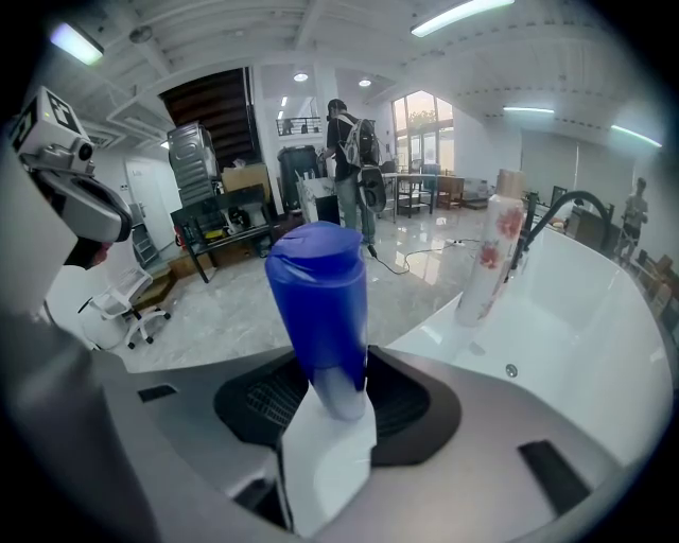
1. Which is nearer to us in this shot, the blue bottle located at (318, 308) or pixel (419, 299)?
The closer one is the blue bottle located at (318, 308).
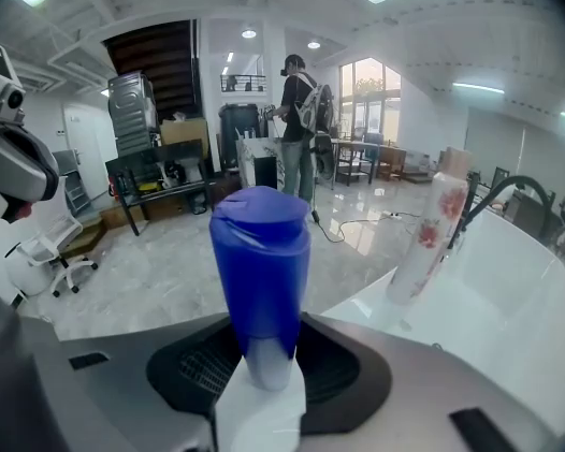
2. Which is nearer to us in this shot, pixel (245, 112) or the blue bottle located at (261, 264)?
The closer one is the blue bottle located at (261, 264).
